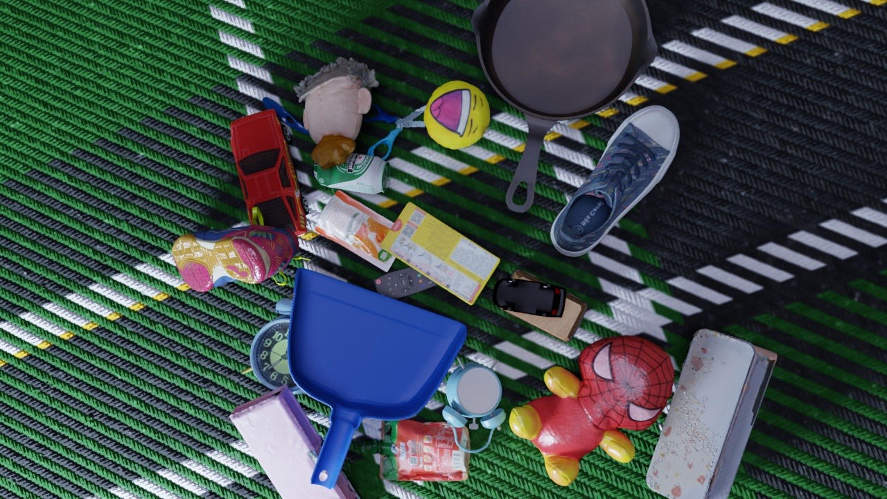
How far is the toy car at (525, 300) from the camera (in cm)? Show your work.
Opposite edges: (492, 292), (565, 303)
Physical span ≈ 9.3 cm
Span in pixels = √((565 - 492)² + (303 - 292)²) = 74 px
Focal length ≈ 640 px
Depth = focal length · physical span / span in pixels = 640 · 9.3 / 74 = 80.4 cm
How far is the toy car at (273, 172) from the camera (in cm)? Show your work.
Opposite edges: (267, 110), (298, 236)
Physical span ≈ 18.7 cm
Span in pixels = √((298 - 267)² + (236 - 110)²) = 130 px
Depth = focal length · physical span / span in pixels = 640 · 18.7 / 130 = 92.1 cm
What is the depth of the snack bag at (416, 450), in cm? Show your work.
Opposite edges: (365, 451), (467, 453)
Physical span ≈ 14.2 cm
Span in pixels = √((467 - 365)² + (453 - 451)²) = 102 px
Depth = focal length · physical span / span in pixels = 640 · 14.2 / 102 = 89.1 cm
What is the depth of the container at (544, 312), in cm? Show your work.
Opposite edges: (497, 282), (580, 324)
Physical span ≈ 12.5 cm
Span in pixels = √((580 - 497)² + (324 - 282)²) = 93 px
Depth = focal length · physical span / span in pixels = 640 · 12.5 / 93 = 86.0 cm
